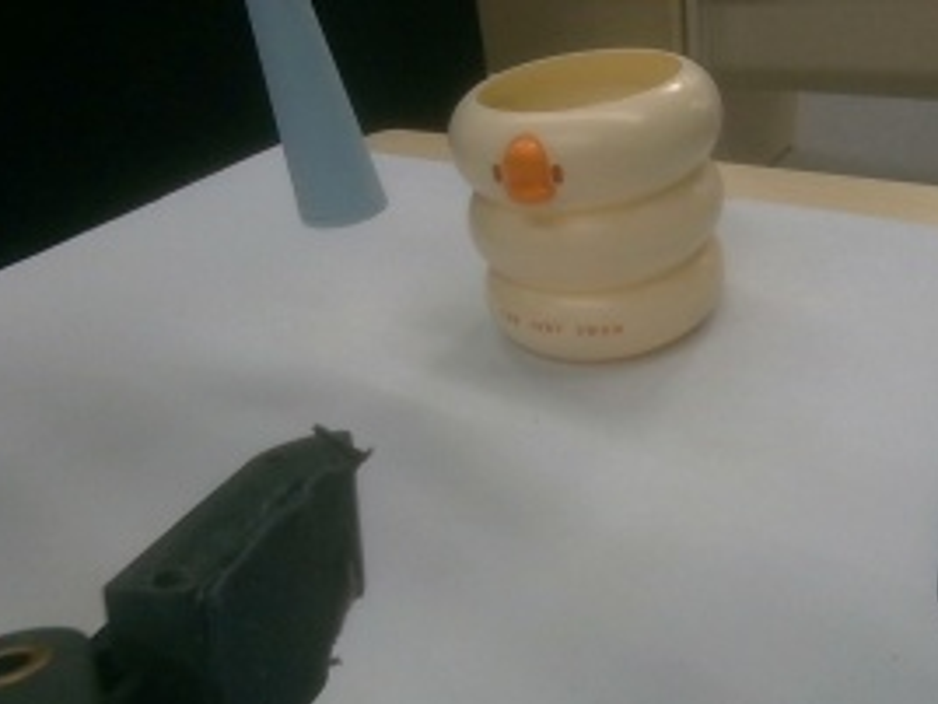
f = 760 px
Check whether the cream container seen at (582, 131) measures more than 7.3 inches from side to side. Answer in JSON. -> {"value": false}
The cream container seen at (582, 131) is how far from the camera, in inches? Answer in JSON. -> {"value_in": 10}
